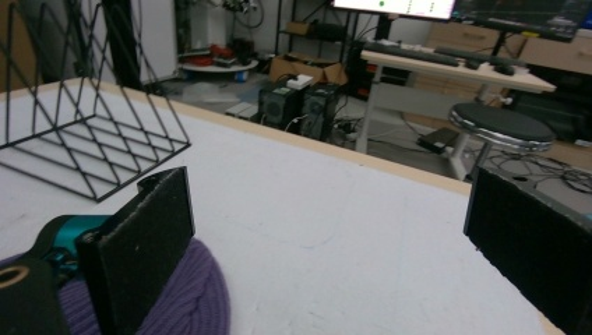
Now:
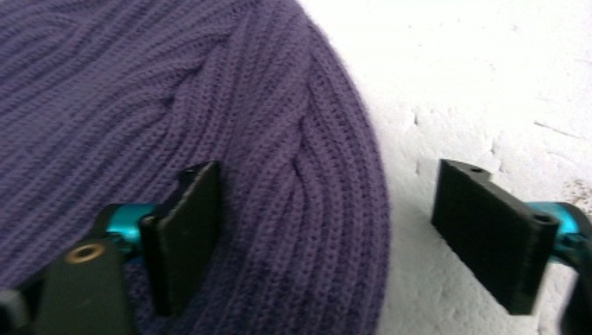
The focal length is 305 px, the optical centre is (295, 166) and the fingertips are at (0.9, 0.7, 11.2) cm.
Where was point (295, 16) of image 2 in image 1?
[207, 256]
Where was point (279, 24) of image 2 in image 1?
[200, 259]
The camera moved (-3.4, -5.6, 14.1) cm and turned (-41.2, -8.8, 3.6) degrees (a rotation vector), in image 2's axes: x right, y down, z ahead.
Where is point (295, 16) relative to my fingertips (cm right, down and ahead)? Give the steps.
Match in image 1: (207, 256)
Lens distortion: small
Corrected for the turn = (207, 256) rotated by (41.2, 8.8, -3.6) degrees = (253, 30)
Disparity in x = 253 − 295 = -42 px
Pixels from centre = 253 − 295 = -42 px
Depth = (focal length × move right − pixels from centre × move ahead) ÷ disparity = (305 × (-3.4) − (-42) × 14.1) ÷ (-42) = (-1037 − (-592.2)) ÷ (-42) = -444.8 ÷ (-42) = 10.6 cm
Right of the camera = (x − centre x) × depth ÷ focal length = (295 − 295) × 10.6 ÷ 305 = 0.0 cm
Down from the camera = (y − centre y) × depth ÷ focal length = (16 − 166) × 10.6 ÷ 305 = -5.2 cm
Offset = (right, down, depth) − fingertips = (0.0, -5.2, 10.6) − (0.9, 0.7, 11.2) = (-0.9, -5.9, -0.6) cm
Between the fingers? no
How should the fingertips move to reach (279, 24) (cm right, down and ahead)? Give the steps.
Match in image 1: (200, 259)
Lens distortion: small
Corrected for the turn = (200, 259) rotated by (41.2, 8.8, -3.6) degrees = (247, 34)
Disparity in x = 247 − 279 = -32 px
Pixels from centre = 247 − 295 = -48 px
Depth = (focal length × move right − pixels from centre × move ahead) ÷ disparity = (305 × (-3.4) − (-48) × 14.1) ÷ (-32) = (-1037 − (-676.8)) ÷ (-32) = -360.2 ÷ (-32) = 11.3 cm
Right of the camera = (x − centre x) × depth ÷ focal length = (279 − 295) × 11.3 ÷ 305 = -0.6 cm
Down from the camera = (y − centre y) × depth ÷ focal length = (24 − 166) × 11.3 ÷ 305 = -5.3 cm
Offset = (right, down, depth) − fingertips = (-0.6, -5.3, 11.3) − (0.9, 0.7, 11.2) = (-1.5, -6.0, 0.1) cm
Between the fingers? no
